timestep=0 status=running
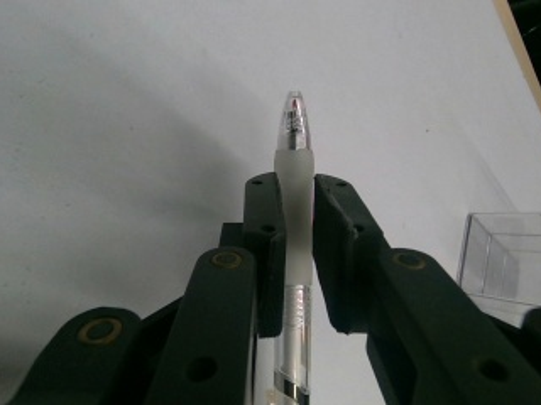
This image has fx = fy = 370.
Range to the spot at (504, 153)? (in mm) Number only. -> 320
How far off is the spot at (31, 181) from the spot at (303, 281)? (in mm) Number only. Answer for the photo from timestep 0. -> 72
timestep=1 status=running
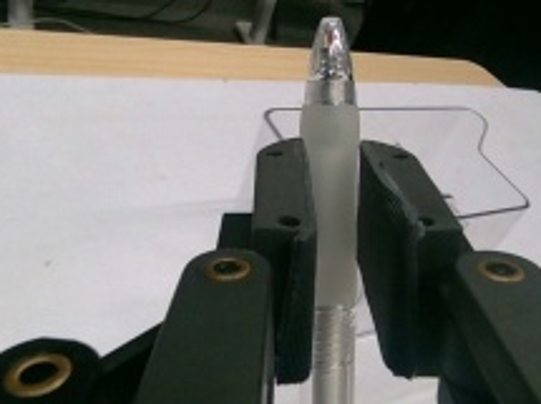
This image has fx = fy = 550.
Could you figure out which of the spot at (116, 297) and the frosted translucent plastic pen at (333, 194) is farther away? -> spot at (116, 297)
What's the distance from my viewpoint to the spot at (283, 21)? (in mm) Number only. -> 2113
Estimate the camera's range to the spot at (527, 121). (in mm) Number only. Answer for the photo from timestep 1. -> 545
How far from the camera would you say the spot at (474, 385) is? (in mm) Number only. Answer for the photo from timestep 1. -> 71
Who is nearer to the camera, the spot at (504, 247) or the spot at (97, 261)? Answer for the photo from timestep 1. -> spot at (97, 261)
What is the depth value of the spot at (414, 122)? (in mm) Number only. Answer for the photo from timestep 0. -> 214
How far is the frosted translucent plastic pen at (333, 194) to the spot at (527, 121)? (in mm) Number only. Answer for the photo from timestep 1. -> 516
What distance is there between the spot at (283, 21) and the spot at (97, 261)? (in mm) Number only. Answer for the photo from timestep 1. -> 1988
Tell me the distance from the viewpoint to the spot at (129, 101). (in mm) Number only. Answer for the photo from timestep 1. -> 379
